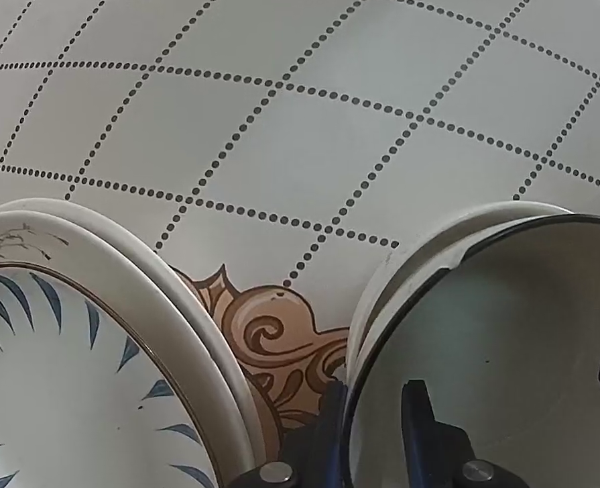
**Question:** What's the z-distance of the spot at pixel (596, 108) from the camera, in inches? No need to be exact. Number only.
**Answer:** 6

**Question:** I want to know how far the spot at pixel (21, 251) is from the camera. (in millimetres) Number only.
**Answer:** 137

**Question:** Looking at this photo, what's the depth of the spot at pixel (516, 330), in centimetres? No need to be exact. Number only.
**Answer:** 13

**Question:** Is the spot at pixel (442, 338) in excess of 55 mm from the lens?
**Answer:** yes

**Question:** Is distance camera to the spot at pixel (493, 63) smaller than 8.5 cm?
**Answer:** no

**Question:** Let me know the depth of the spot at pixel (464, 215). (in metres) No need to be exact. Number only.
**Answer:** 0.16

